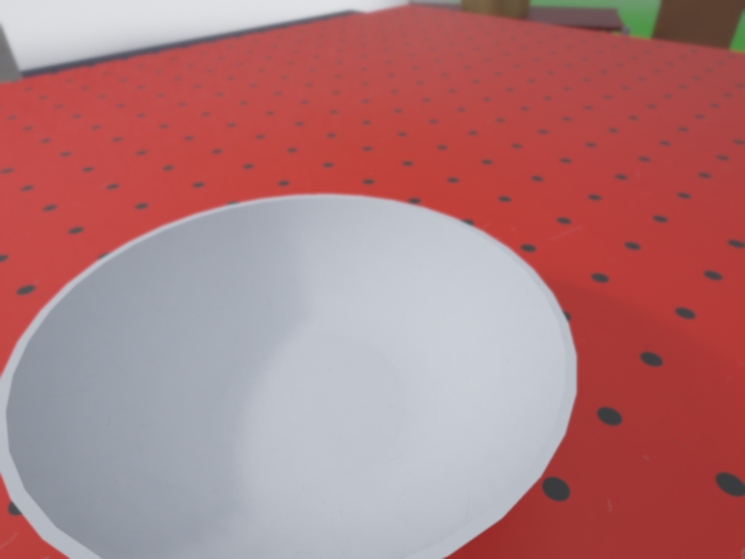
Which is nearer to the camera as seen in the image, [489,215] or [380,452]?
[380,452]

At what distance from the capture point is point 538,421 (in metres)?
0.146

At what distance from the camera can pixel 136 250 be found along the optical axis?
0.679ft

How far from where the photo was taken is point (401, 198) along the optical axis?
0.330 meters

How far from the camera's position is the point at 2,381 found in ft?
0.487

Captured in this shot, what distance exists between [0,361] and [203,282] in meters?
0.088

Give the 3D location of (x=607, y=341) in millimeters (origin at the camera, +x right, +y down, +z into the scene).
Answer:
(100, 26, 223)

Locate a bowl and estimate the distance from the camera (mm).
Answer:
(287, 388), 198 mm

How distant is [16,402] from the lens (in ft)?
0.477

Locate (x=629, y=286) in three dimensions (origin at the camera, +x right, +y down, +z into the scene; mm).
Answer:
(124, 3, 254)

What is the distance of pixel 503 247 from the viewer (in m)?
0.202

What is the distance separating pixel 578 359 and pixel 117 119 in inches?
16.61

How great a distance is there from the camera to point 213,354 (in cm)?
21.2

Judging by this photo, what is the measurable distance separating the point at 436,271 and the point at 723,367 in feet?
0.396

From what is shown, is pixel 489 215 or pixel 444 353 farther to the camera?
pixel 489 215

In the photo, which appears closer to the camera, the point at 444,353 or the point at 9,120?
the point at 444,353

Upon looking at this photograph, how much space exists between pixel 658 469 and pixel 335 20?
2.613 feet

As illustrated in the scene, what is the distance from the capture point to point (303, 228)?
0.239 meters
